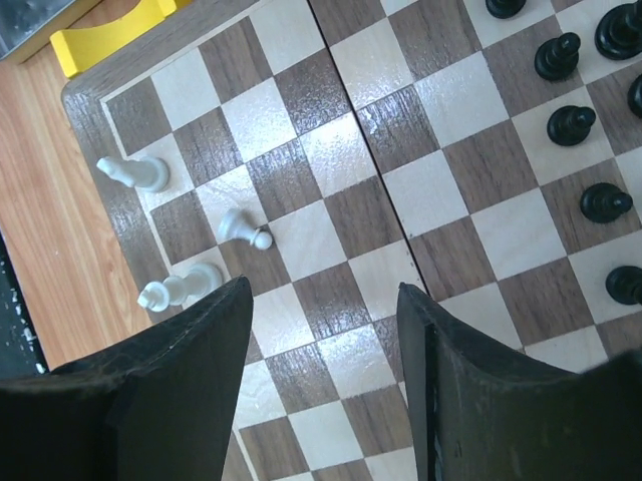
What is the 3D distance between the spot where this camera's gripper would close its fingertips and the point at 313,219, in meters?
0.06

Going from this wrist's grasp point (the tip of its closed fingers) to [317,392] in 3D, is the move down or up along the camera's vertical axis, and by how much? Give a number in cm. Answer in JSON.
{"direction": "down", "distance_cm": 5.7}

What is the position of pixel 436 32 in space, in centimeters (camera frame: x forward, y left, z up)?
(17.7, -4.9, 8.7)

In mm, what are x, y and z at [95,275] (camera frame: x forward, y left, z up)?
(273, 140, -21)

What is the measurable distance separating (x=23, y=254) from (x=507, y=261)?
11.57 inches

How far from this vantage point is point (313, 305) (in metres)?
0.21

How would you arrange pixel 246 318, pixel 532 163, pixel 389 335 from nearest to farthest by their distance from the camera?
1. pixel 246 318
2. pixel 532 163
3. pixel 389 335

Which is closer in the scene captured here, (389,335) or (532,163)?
(532,163)

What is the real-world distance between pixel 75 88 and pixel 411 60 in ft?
0.58

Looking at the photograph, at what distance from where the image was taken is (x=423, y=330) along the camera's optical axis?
9.8cm

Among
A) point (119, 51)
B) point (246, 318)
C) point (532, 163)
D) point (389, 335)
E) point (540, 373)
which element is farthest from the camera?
point (119, 51)

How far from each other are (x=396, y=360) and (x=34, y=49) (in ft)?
0.90

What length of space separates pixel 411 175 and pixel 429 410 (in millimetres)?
115

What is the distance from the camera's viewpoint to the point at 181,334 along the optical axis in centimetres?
9.6

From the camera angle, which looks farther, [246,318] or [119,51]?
[119,51]

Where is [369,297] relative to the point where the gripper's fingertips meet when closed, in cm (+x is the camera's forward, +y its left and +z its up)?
(4.8, -2.2, -0.9)

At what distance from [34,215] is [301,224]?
0.19 m

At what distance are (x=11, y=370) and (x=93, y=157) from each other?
0.17 metres

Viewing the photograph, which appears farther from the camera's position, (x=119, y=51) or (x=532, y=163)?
(x=119, y=51)

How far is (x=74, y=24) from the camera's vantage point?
0.26 m

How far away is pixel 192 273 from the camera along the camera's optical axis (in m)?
0.21

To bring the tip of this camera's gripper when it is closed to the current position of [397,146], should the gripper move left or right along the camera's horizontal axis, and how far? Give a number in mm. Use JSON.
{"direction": "right", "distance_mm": 33}

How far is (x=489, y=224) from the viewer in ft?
0.59

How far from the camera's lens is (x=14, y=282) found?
29.4 cm

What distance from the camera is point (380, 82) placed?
0.610 feet

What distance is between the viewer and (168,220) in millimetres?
225

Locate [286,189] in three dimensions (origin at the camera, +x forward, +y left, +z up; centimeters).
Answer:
(20.4, 1.6, 2.4)
